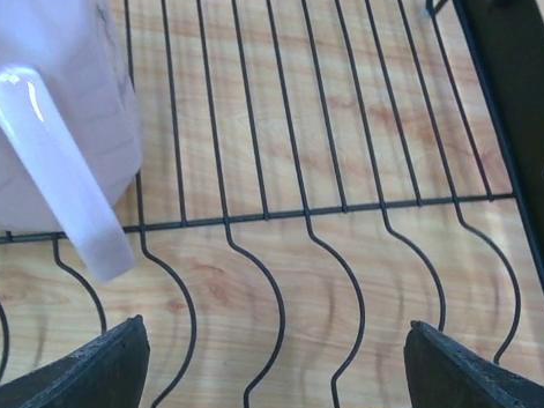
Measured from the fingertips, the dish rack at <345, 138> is 14.9 cm away.
